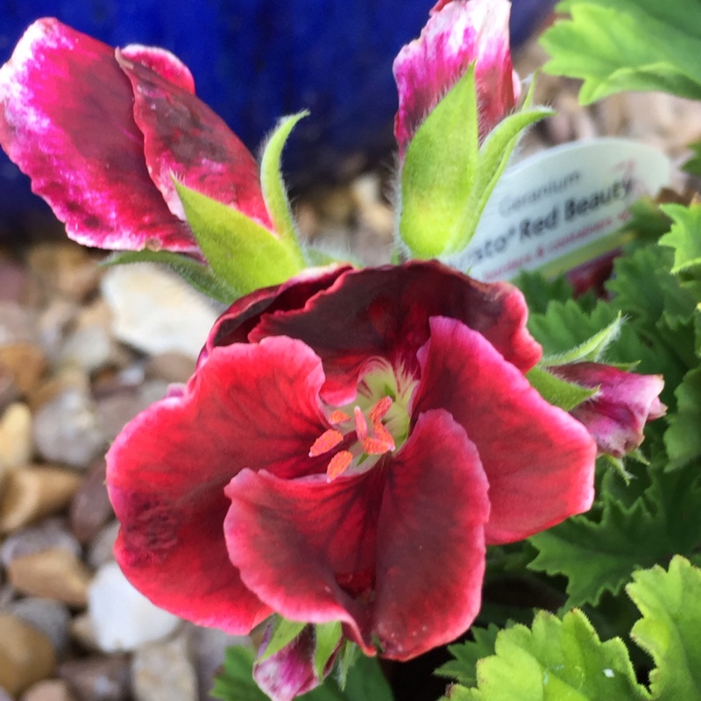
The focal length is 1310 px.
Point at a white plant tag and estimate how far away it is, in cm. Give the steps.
Position in the image: (562, 208)
Edges: (460, 265), (660, 152)
Size in pixels = √((660 − 460)² + (265 − 152)²) = 230 px
Real size ≈ 4.0 cm
Depth = focal length × real size ÷ size in pixels = 1310 × 4.0 ÷ 230 = 22.8 cm
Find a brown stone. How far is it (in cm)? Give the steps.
Position in the image: (51, 577)
Edges: (8, 566), (88, 584)
Size in pixels = √((88 − 8)² + (584 − 566)²) = 82 px
Real size ≈ 1.7 cm
Depth = focal length × real size ÷ size in pixels = 1310 × 1.7 ÷ 82 = 27.2 cm
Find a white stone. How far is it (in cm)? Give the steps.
Position in the image: (157, 310)
Edges: (102, 278), (206, 339)
Size in pixels = √((206 − 102)² + (339 − 278)²) = 121 px
Real size ≈ 2.9 cm
Depth = focal length × real size ÷ size in pixels = 1310 × 2.9 ÷ 121 = 31.4 cm
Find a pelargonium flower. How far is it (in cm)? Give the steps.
Position in the image: (349, 458)
Edges: (117, 539), (538, 395)
Size in pixels = √((538 − 117)² + (539 − 395)²) = 445 px
Real size ≈ 4.9 cm
Depth = focal length × real size ÷ size in pixels = 1310 × 4.9 ÷ 445 = 14.4 cm
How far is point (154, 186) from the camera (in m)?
0.159
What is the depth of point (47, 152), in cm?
15.6
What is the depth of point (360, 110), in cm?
31.1
